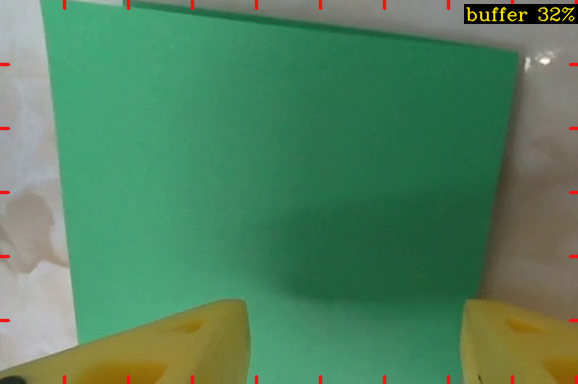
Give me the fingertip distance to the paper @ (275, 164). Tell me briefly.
Straight-line range from the fingertips to the paper @ (275, 164): 3.6 centimeters.
